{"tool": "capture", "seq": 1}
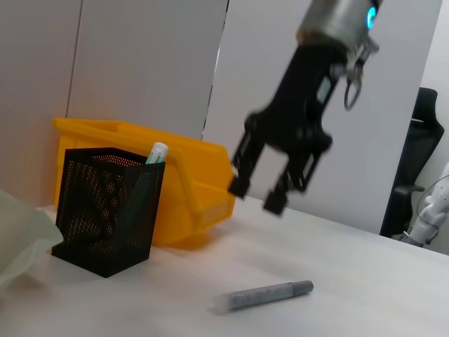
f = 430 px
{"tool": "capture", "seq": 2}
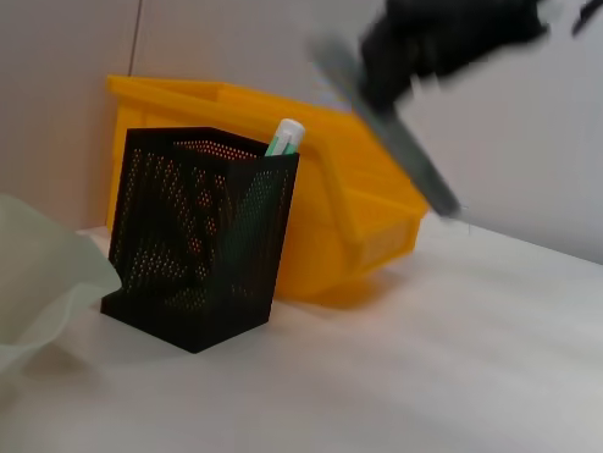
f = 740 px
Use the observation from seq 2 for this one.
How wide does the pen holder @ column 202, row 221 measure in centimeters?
Around 9.8 centimetres.

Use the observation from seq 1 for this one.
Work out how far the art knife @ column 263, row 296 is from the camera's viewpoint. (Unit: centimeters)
Around 41.5 centimetres.

